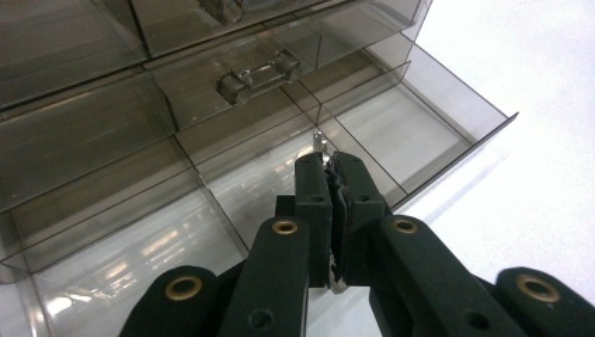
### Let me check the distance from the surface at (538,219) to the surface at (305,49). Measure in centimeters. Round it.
15 centimeters.

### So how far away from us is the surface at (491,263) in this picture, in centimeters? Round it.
14 centimeters.

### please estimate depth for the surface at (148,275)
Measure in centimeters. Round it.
12 centimeters.

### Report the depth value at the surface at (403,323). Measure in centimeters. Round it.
6 centimeters.

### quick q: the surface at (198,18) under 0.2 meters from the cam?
Yes.

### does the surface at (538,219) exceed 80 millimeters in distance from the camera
Yes.

